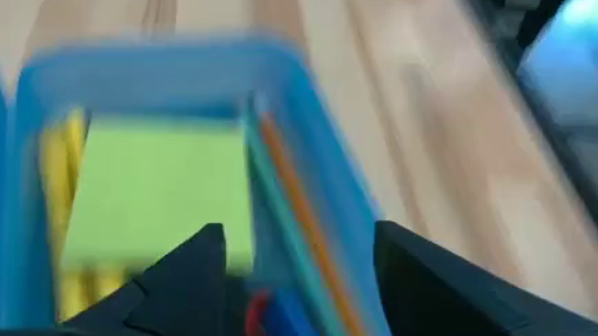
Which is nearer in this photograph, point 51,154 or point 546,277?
point 51,154

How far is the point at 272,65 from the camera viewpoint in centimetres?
23.7

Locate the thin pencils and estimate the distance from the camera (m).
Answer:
[287, 211], 0.214 m

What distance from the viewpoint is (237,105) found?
0.24 metres

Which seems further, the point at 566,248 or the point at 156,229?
the point at 566,248

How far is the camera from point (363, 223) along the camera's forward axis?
7.85 inches

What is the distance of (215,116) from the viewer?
0.786 feet

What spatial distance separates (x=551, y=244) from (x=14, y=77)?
1.001ft

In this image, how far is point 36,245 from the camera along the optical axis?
0.553ft

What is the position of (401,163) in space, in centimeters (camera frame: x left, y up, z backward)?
(-5.7, 0.3, -26.0)

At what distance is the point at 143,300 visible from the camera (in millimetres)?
65

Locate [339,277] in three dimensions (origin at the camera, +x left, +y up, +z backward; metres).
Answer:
(-0.017, -0.048, -0.200)

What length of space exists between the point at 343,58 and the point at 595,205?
172 millimetres

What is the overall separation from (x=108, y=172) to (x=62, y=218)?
0.03m

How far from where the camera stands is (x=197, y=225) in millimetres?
183

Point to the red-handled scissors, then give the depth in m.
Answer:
(252, 318), 0.176 m

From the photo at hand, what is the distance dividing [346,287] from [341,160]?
0.186 ft

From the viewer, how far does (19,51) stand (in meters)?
0.25

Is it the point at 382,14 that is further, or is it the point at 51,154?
the point at 382,14
